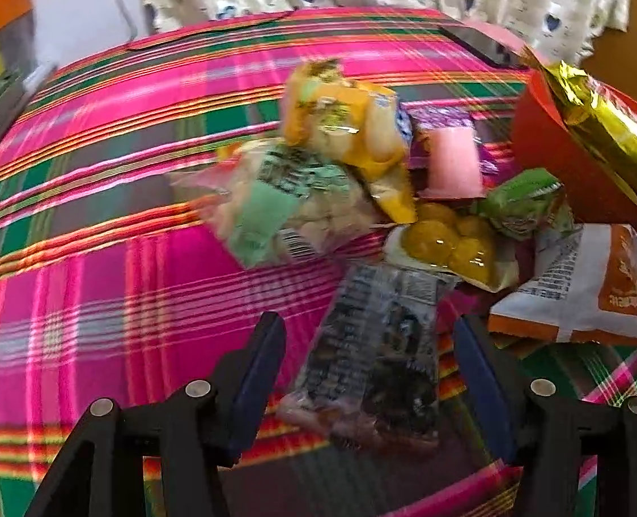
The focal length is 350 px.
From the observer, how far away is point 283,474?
0.404ft

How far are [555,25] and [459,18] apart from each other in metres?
0.283

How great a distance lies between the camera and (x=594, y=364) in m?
0.138

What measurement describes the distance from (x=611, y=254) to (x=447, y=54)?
37.9 cm

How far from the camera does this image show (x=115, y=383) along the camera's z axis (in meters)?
0.143

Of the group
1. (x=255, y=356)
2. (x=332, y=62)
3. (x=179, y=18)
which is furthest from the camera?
(x=179, y=18)

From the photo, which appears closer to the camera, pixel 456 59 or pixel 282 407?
pixel 282 407

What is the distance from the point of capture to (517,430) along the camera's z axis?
6.2 centimetres

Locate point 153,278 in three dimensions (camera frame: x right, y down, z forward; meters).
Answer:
(-0.092, 0.012, 0.179)

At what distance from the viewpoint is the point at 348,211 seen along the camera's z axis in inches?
6.30

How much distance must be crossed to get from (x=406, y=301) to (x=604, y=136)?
9.8 cm

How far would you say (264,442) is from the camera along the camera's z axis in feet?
0.431

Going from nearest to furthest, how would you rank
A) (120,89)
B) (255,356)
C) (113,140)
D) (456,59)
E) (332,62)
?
(255,356) → (332,62) → (113,140) → (120,89) → (456,59)

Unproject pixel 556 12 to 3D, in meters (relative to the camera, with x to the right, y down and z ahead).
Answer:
(0.607, -0.648, 0.582)

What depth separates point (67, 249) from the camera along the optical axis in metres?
0.190

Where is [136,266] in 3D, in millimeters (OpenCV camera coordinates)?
(-107, 6, 184)

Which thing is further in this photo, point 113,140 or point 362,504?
point 113,140

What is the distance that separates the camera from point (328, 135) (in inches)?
5.52

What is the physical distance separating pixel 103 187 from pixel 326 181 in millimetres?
184

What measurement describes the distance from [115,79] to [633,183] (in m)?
0.500

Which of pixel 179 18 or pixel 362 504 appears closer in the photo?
pixel 362 504

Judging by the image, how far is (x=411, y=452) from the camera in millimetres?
126

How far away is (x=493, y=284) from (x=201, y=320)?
0.475 ft
